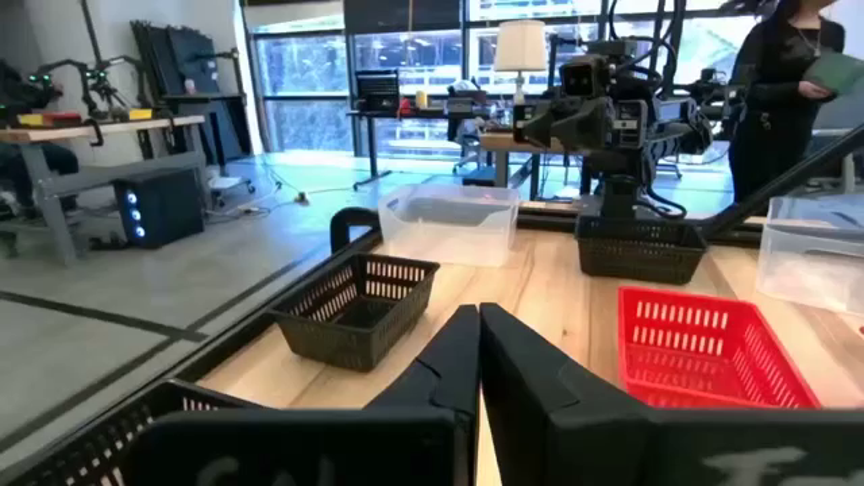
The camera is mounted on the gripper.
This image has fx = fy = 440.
Splitting the image down the middle, would the right piece hold less or more of the black perforated plastic basket at x=78, y=461 than the left piece?
less
To put the black perforated plastic basket at x=78, y=461 dead centre, is aiming the camera a bit more to the right the correct fix?
no
